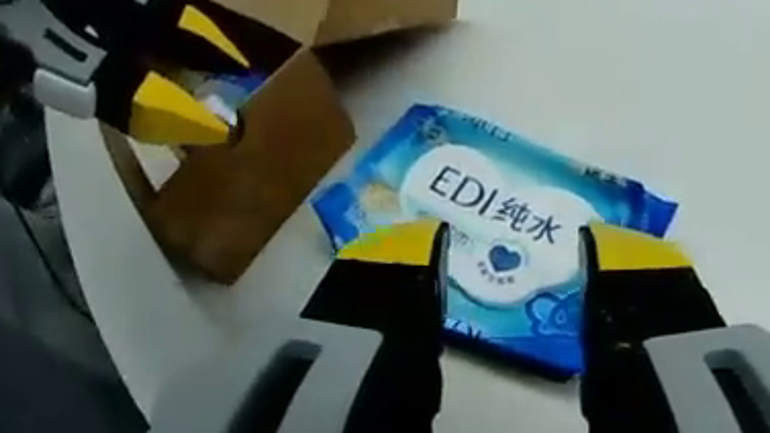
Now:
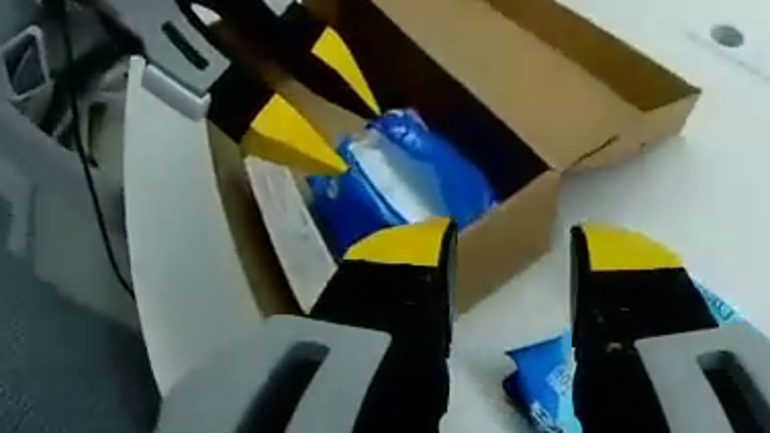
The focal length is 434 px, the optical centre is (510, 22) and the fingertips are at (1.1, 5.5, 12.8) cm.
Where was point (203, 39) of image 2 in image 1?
[81, 39]
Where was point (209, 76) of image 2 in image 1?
[89, 66]
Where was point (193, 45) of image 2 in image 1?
[72, 44]
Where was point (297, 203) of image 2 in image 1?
[177, 167]
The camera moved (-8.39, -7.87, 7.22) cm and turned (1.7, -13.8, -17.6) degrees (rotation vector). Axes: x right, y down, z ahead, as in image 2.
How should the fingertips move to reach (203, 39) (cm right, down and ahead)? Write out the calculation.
In image 1: (81, 39)
Lens distortion: too large to triangulate
Estimated depth ~ 14.6 cm
Right of the camera ~ -12.7 cm
Down from the camera ~ 0.7 cm
From the fingertips = (right, down, depth) - fingertips = (-12.7, 0.7, 14.6) - (1.1, 5.5, 12.8) = (-13.8, -4.8, 1.8) cm
Would the fingertips close on that exact spot? no
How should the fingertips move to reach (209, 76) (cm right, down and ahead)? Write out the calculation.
In image 1: (89, 66)
Lens distortion: too large to triangulate
Estimated depth ~ 14.2 cm
Right of the camera ~ -12.1 cm
Down from the camera ~ 2.2 cm
From the fingertips = (right, down, depth) - fingertips = (-12.1, 2.2, 14.2) - (1.1, 5.5, 12.8) = (-13.2, -3.3, 1.4) cm
Would the fingertips close on that exact spot? no
